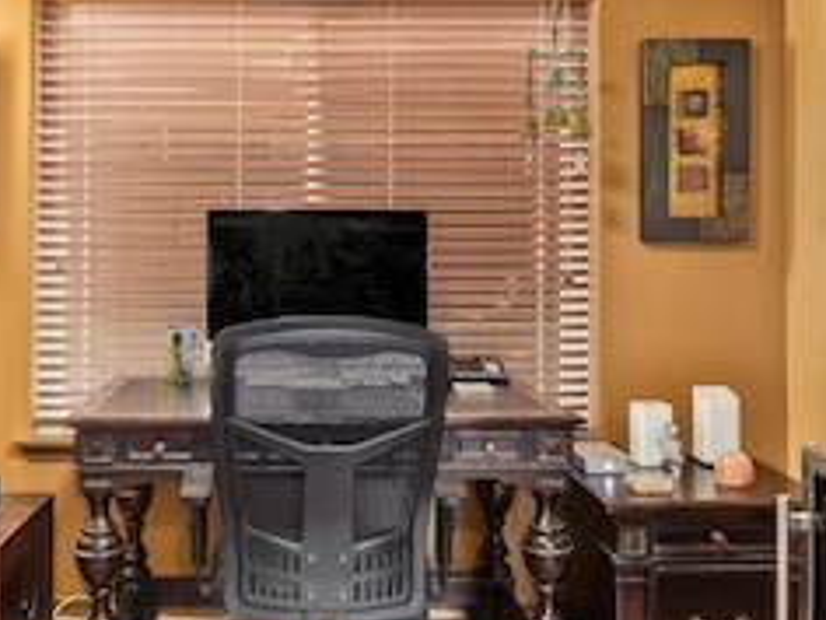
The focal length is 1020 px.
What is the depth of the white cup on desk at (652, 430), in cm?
304.7
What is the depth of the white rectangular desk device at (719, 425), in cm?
308.8
